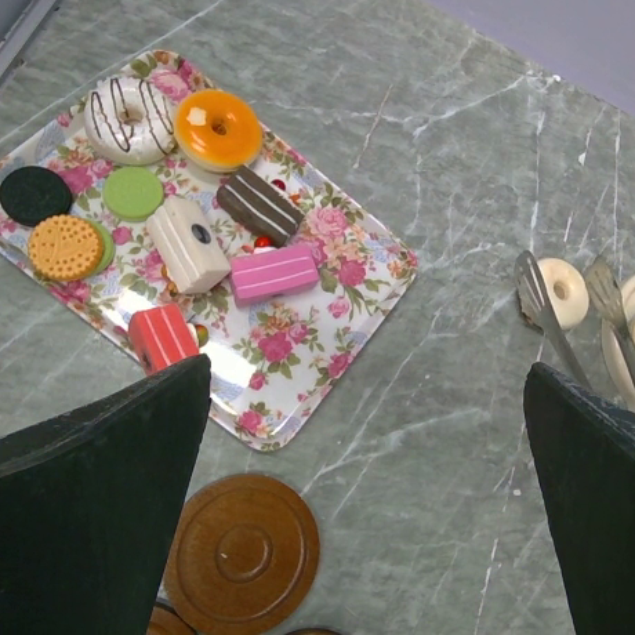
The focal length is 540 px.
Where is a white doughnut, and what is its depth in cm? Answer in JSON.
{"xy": [130, 130], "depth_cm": 40.9}
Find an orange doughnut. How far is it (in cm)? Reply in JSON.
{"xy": [218, 134], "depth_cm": 44.8}
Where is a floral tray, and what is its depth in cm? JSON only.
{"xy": [280, 352], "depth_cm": 43.4}
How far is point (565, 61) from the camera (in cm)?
59.6
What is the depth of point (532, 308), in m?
0.51
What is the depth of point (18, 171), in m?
0.40
